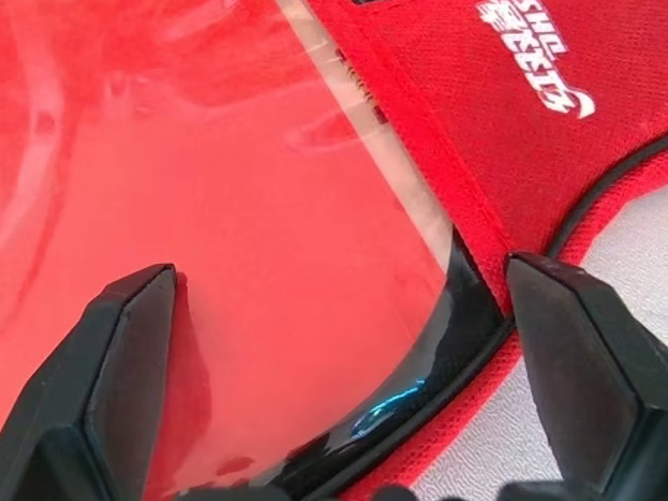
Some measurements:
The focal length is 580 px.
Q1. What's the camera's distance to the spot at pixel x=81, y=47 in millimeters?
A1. 168 mm

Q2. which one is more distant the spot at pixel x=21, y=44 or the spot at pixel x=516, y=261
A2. The spot at pixel x=21, y=44

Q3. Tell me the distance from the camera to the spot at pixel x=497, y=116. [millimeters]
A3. 149 mm

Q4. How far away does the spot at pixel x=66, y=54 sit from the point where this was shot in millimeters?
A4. 167 mm

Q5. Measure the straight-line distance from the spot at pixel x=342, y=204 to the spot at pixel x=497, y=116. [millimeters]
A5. 46 mm

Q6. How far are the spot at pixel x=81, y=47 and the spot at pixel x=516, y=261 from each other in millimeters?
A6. 137 mm

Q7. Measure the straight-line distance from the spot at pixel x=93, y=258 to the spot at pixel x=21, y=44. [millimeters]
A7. 80 mm

